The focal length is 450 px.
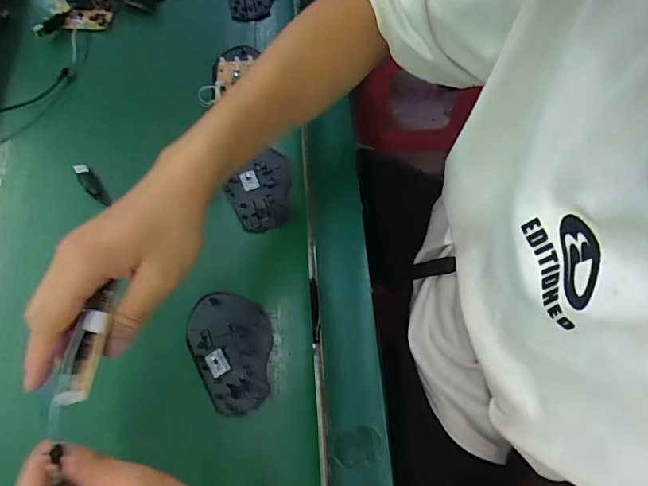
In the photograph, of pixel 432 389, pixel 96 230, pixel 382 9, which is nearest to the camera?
pixel 96 230

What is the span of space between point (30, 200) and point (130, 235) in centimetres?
30.4

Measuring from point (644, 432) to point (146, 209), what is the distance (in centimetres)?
31.9

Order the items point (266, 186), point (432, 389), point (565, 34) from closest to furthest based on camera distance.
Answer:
1. point (565, 34)
2. point (266, 186)
3. point (432, 389)

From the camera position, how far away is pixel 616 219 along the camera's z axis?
24.5 cm

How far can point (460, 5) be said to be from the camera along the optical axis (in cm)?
30.1

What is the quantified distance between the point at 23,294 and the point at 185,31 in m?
0.45

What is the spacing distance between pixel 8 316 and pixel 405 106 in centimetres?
128.9

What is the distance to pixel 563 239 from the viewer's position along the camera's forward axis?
0.30 metres

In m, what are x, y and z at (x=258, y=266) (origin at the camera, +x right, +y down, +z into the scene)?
(-0.066, 0.023, 0.448)

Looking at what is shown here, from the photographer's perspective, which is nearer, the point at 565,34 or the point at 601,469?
the point at 565,34

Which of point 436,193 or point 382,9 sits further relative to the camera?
point 436,193

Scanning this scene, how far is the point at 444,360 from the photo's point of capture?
0.53 metres

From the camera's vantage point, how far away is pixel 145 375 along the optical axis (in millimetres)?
394

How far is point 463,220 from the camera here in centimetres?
45.4

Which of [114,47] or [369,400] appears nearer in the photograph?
[369,400]

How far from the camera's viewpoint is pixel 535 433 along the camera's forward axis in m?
0.38

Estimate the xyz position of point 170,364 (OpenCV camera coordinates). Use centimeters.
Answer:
(-13.6, 10.7, 39.9)

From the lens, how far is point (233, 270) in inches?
17.54

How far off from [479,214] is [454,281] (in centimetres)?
12.1

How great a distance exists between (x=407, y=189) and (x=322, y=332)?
0.38 meters

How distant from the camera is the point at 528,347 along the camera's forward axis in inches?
14.45

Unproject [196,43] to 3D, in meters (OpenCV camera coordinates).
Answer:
(-0.198, -0.313, 0.688)
